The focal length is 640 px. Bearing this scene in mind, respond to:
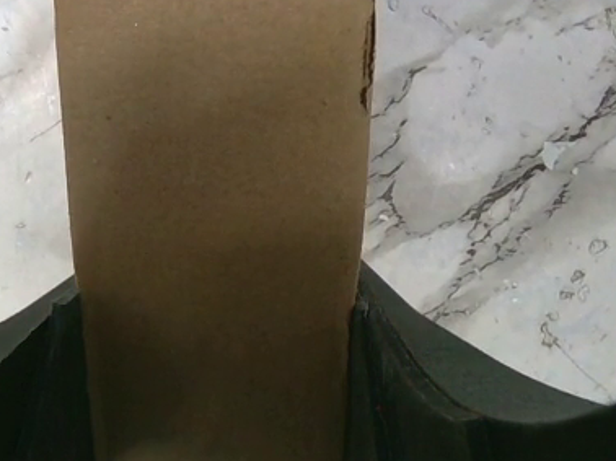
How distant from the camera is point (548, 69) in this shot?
19.7 cm

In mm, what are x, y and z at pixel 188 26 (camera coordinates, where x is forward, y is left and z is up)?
(93, 18, 30)

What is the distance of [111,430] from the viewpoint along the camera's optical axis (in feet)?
0.40

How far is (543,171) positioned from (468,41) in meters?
0.05

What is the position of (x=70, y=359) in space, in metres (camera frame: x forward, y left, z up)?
(0.106, 0.040, -0.022)

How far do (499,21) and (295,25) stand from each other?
0.12m

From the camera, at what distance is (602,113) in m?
0.20

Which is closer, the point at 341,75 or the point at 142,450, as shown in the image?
the point at 341,75

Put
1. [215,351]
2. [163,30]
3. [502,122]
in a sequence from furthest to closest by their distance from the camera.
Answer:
1. [502,122]
2. [215,351]
3. [163,30]

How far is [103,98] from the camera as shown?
9.7 centimetres

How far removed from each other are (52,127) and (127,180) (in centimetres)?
10.5

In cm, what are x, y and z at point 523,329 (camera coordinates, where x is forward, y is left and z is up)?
(22.9, -7.4, -3.4)

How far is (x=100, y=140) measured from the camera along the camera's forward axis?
0.10 metres

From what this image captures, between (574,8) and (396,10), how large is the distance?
5.3cm

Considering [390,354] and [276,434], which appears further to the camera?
[276,434]

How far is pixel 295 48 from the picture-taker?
0.309 ft

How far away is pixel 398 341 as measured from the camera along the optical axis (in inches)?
3.77

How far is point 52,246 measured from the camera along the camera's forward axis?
205 millimetres

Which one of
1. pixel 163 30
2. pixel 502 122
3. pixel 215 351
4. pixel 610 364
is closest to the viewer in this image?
pixel 163 30

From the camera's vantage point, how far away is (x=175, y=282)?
0.11 meters

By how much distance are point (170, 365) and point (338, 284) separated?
1.36 inches

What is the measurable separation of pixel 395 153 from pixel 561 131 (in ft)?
0.17

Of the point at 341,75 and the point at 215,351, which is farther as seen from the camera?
the point at 215,351
